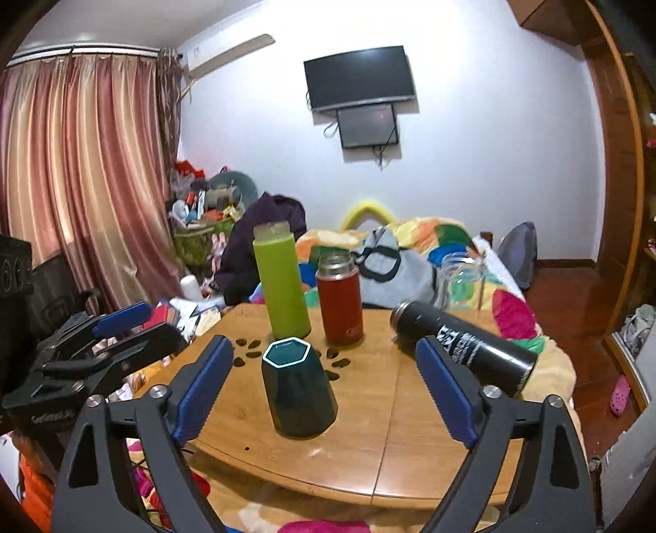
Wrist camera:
- What's the difference between how far the spot at 278,168 is and how far the spot at 150,301 is from the camera?
- The spot at 278,168 is 0.29 meters farther back.
- What's the camera's distance to the spot at 405,391?
- Roughly 0.26 meters from the viewpoint.
- Compute the depth of the spot at 362,224 in camera coordinates.
- Maybe 1.89 meters.
- What distance separates the spot at 240,146 from the camera?
- The depth is 1.88 meters.
- the spot at 264,366 or the spot at 292,333 nearer to camera
- That's the spot at 264,366.
